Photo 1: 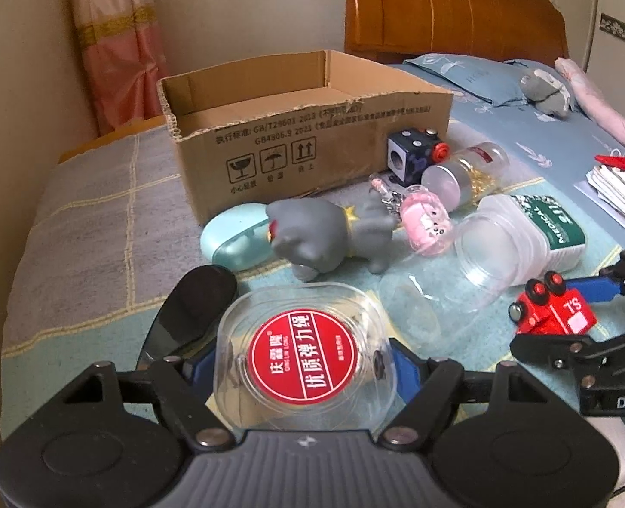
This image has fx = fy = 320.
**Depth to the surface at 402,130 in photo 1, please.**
25 centimetres

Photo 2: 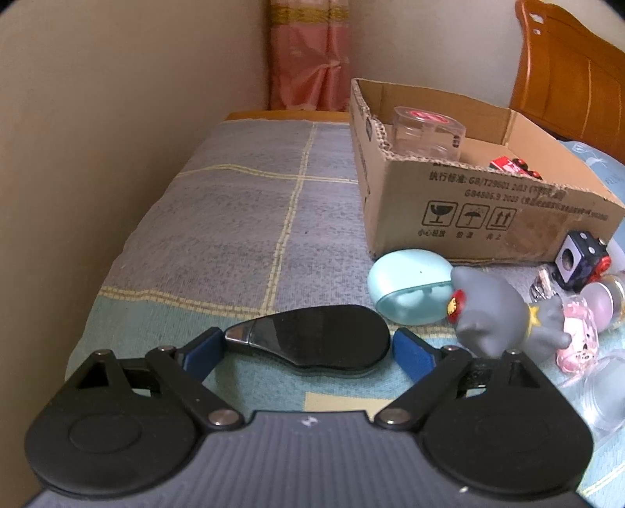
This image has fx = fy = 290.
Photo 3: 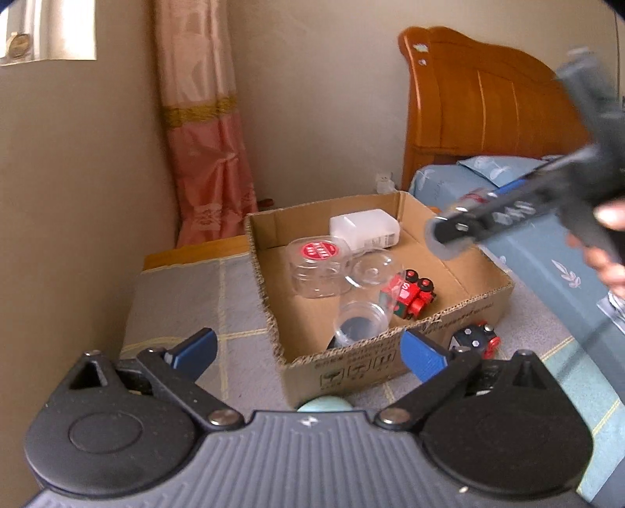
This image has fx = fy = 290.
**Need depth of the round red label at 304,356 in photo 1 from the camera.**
12 centimetres

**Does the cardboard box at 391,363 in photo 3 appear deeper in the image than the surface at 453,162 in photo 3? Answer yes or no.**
No

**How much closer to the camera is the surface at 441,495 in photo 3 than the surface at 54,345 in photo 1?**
12 centimetres

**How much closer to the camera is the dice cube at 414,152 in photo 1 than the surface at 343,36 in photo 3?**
63 centimetres

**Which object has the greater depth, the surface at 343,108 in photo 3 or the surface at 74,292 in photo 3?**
The surface at 343,108 in photo 3

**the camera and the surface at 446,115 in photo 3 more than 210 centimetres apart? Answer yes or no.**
No

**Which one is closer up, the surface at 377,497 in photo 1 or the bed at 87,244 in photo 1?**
The surface at 377,497 in photo 1

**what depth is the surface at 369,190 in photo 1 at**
26 centimetres

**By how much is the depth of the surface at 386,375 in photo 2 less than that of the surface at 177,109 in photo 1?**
22 centimetres

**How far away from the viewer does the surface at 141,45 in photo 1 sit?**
61 centimetres

